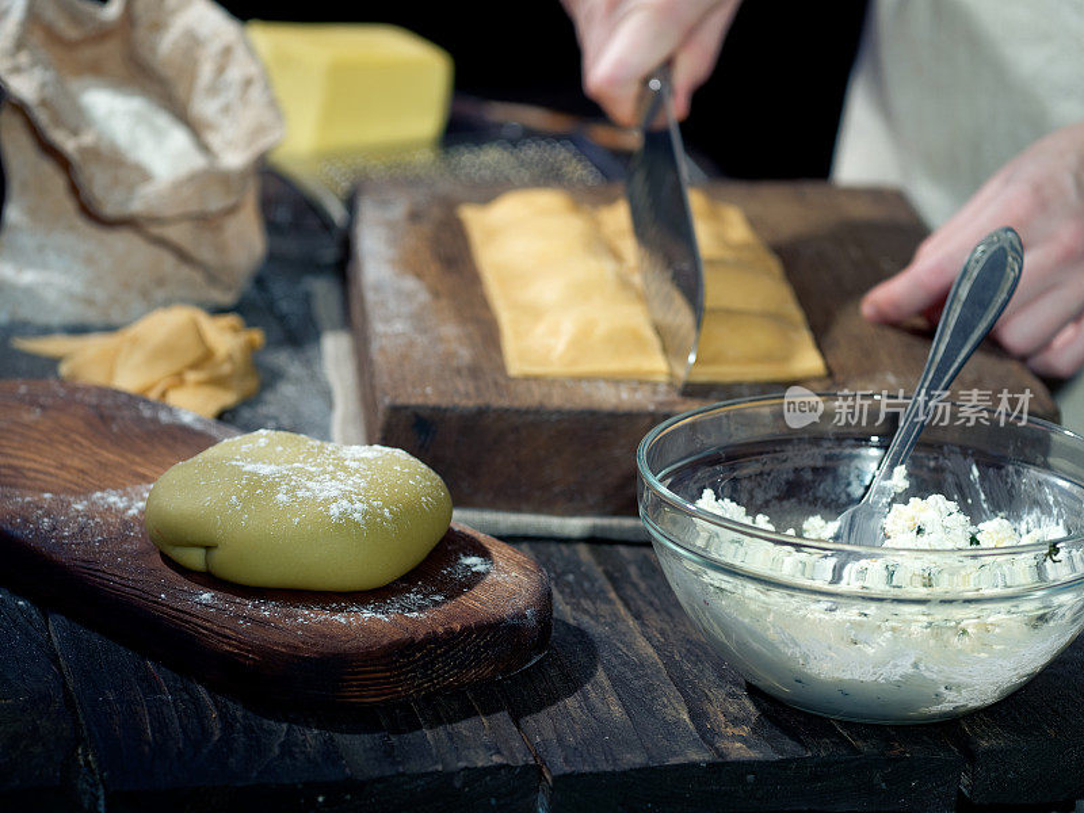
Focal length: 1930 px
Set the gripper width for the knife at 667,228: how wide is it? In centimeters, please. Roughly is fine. 3 centimeters
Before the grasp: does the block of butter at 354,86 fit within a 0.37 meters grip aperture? yes
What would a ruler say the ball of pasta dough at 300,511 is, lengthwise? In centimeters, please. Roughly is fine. 13 centimeters
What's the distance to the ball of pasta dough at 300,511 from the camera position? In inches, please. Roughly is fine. 32 inches
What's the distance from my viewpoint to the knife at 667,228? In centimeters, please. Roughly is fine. 106 centimeters
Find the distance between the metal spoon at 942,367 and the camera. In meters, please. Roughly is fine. 0.88 meters
